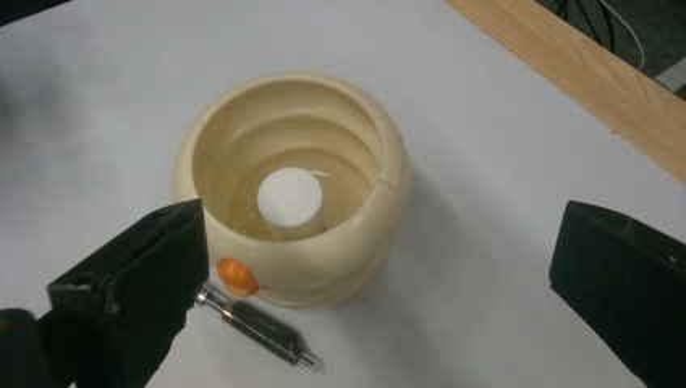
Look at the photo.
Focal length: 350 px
- less depth (pixel 301,354 vs the cream ringed holder at 293,189): cream ringed holder at 293,189
- pixel 144,199 distance from viewpoint (cm): 24.3
- farther from lens, pixel 494,327 or pixel 452,73: pixel 452,73
